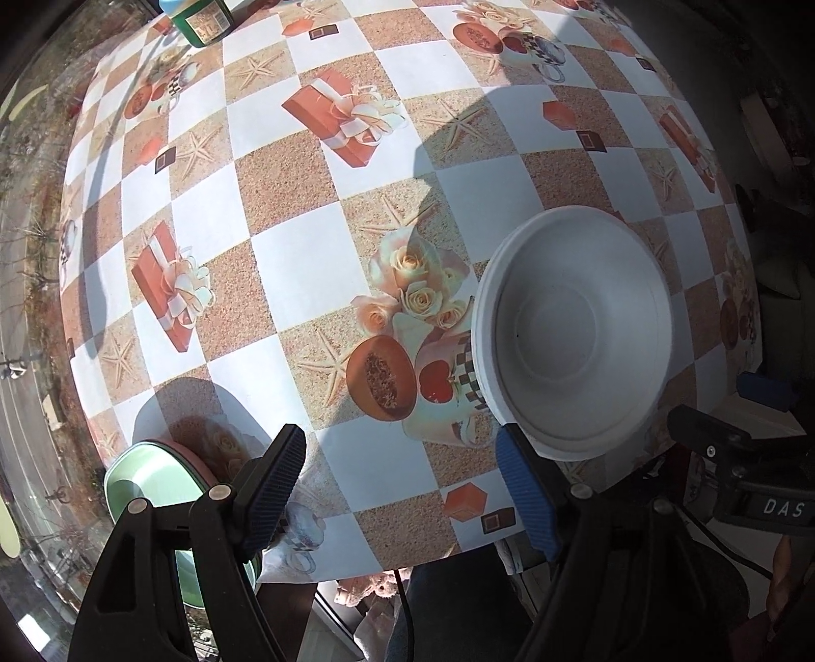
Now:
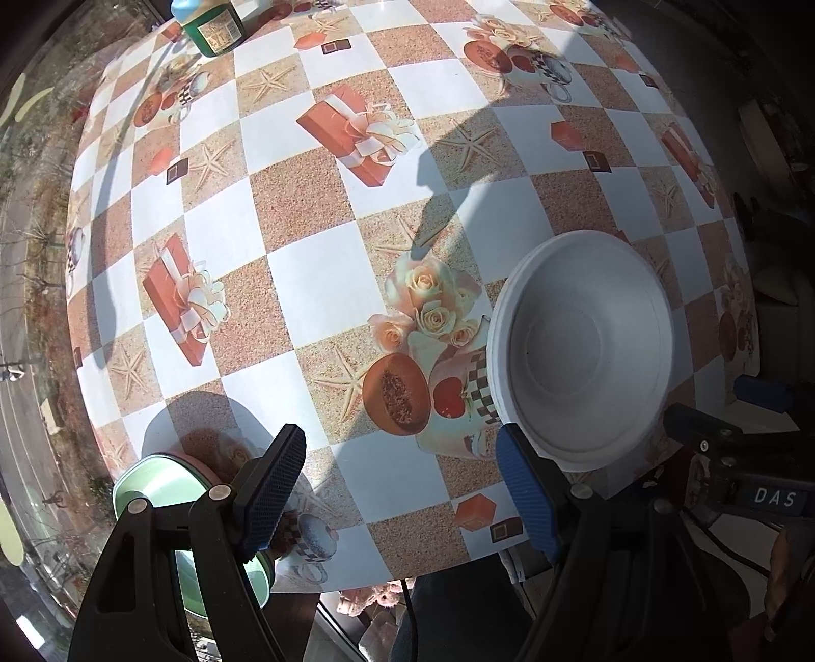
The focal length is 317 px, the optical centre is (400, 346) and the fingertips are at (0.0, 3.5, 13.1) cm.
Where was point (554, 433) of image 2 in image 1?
[547, 420]
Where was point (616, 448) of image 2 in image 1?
[613, 436]
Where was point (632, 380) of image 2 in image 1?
[630, 365]
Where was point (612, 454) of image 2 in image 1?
[608, 442]
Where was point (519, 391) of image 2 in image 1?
[508, 376]
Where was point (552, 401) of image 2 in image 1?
[544, 386]
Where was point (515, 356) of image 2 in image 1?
[503, 339]
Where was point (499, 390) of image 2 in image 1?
[484, 374]
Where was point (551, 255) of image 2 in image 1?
[538, 231]
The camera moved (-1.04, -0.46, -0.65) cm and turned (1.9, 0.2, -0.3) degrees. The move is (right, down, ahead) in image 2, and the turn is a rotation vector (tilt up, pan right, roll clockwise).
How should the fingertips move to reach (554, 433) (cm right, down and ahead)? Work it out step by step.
Match in image 1: (547, 420)
Lens distortion: too large to triangulate
Depth by eye ≈ 17.3 cm
Right of the camera ≈ 9.5 cm
Down from the camera ≈ 5.4 cm
From the fingertips = (right, down, depth) - fingertips = (9.5, 5.4, 17.3) - (0.0, 3.5, 13.1) = (9.5, 1.9, 4.2) cm
Is that point where the fingertips would close? no
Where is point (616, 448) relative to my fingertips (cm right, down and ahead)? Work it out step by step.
Match in image 1: (613, 436)
Lens distortion: too large to triangulate
Depth by eye ≈ 16.2 cm
Right of the camera ≈ 14.0 cm
Down from the camera ≈ 6.7 cm
From the fingertips = (right, down, depth) - fingertips = (14.0, 6.7, 16.2) - (0.0, 3.5, 13.1) = (14.0, 3.2, 3.1) cm
Is that point where the fingertips would close? no
